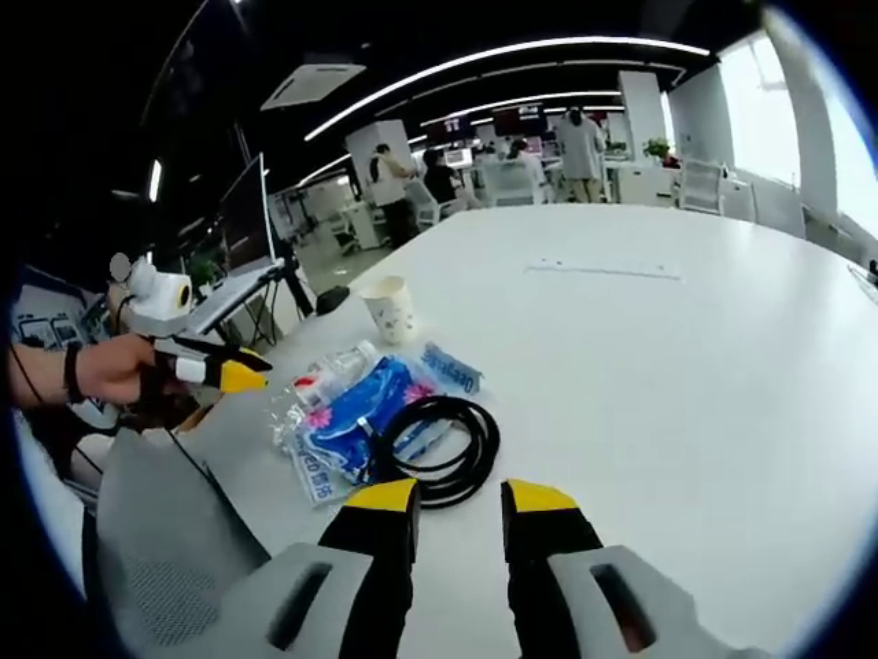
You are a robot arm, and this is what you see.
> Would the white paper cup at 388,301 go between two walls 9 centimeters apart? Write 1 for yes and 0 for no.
1
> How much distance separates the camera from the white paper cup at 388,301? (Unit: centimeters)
Approximately 36.4 centimeters.
